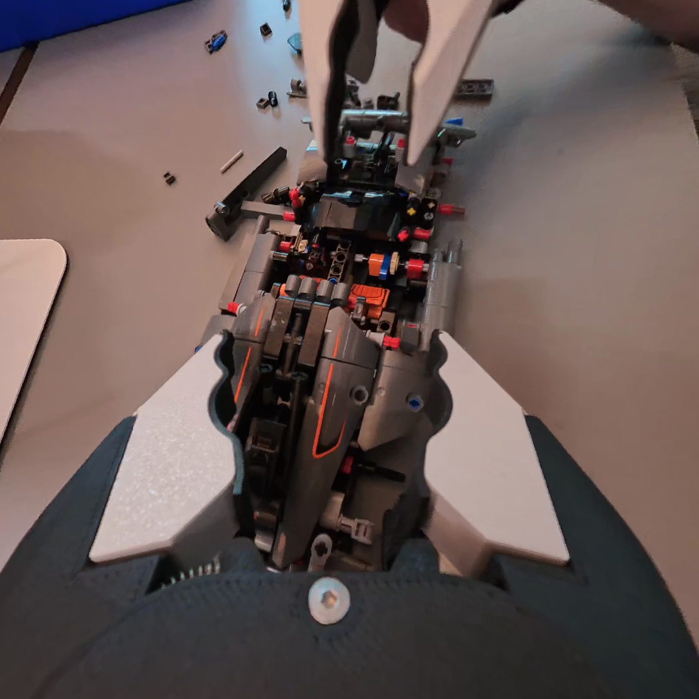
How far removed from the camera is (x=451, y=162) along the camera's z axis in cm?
24.2

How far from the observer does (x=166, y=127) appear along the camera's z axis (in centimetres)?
30.0

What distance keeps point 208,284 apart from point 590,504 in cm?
23.8

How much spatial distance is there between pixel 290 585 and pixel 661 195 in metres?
0.290

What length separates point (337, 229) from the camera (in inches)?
7.42

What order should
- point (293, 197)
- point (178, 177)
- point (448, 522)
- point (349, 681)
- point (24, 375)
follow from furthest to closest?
point (178, 177), point (24, 375), point (293, 197), point (448, 522), point (349, 681)

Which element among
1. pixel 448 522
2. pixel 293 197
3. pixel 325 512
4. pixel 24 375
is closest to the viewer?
pixel 448 522

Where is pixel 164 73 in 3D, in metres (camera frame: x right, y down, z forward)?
(-0.178, -0.262, 0.327)

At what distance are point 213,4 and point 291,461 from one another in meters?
0.465

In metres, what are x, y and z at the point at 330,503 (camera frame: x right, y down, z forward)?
(-0.009, 0.067, 0.142)

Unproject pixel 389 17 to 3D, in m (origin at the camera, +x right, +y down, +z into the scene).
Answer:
(0.019, -0.172, 0.187)

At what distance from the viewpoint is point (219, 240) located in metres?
0.250

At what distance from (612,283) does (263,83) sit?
1.027 ft

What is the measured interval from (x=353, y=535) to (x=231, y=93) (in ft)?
1.188

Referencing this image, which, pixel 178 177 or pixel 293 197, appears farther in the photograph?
pixel 178 177

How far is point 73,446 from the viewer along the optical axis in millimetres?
206

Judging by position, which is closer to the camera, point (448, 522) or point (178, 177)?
point (448, 522)

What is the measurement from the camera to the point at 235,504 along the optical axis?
6.8cm

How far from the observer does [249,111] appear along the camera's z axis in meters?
0.293

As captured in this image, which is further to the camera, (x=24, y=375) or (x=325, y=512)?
(x=24, y=375)

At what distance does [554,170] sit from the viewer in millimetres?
235

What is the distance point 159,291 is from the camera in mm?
240

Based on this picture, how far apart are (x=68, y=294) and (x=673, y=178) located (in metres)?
0.418
